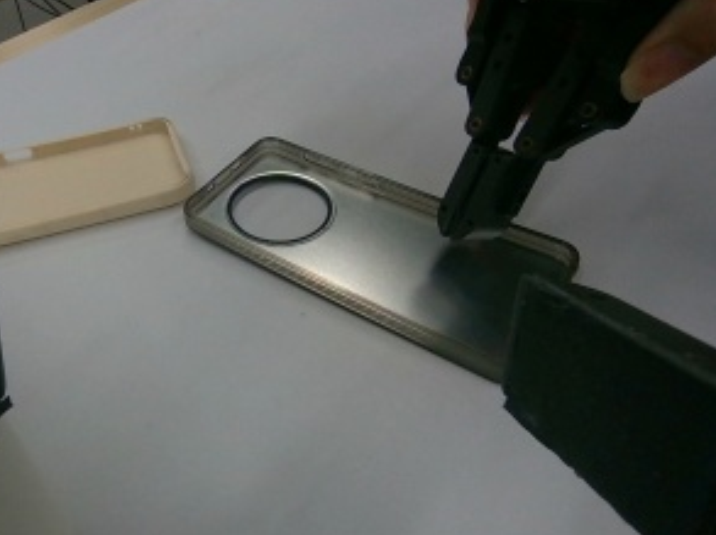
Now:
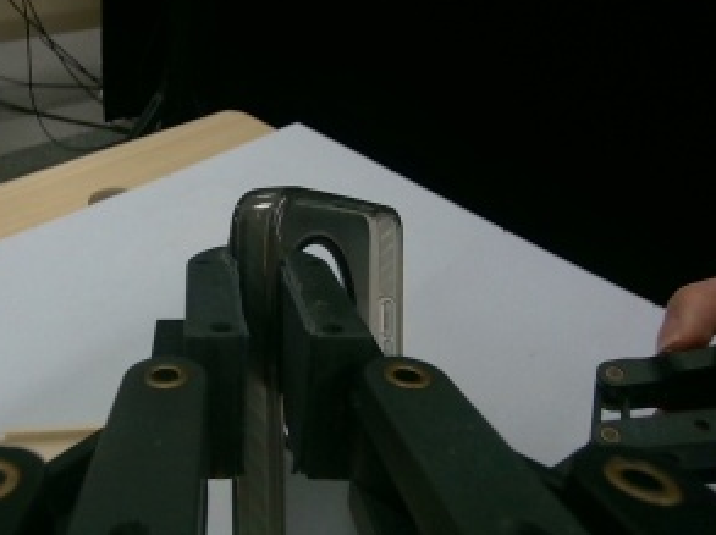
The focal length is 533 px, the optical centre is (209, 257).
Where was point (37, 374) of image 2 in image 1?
[53, 124]
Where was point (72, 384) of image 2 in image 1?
[83, 124]
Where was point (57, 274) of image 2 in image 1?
[59, 70]
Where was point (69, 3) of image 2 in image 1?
out of view
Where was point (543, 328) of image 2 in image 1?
hidden
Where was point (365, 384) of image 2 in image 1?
on the gripper
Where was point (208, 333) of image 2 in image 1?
on the gripper
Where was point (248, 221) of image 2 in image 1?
moved
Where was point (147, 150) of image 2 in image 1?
out of view
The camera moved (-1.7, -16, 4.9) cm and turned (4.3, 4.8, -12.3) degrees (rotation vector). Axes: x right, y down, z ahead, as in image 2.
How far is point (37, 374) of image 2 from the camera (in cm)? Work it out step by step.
Same point in image 1: (53, 124)
Lens distortion: small
With the camera's turn undone = (53, 124) rotated by (-4.3, -4.8, 12.3) degrees = (35, 128)
Shift in y = 128 - 374 = -246 px
Pixels from centre = 128 - 257 = -129 px
Depth = (focal length * move down - pixels from centre * move ahead) / shift = (533 * (-16) - (-129) * 4.9) / (-246) = (-8528 - (-632.1)) / (-246) = -7895.9 / (-246) = 32.1 cm
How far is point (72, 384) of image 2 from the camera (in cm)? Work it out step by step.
Same point in image 1: (83, 124)
Lens distortion: small
With the camera's turn undone = (83, 124) rotated by (-4.3, -4.8, 12.3) degrees = (65, 135)
Shift in y = 135 - 384 = -249 px
Pixels from centre = 135 - 257 = -122 px
Depth = (focal length * move down - pixels from centre * move ahead) / shift = (533 * (-16) - (-122) * 4.9) / (-249) = (-8528 - (-597.8)) / (-249) = -7930.2 / (-249) = 31.8 cm
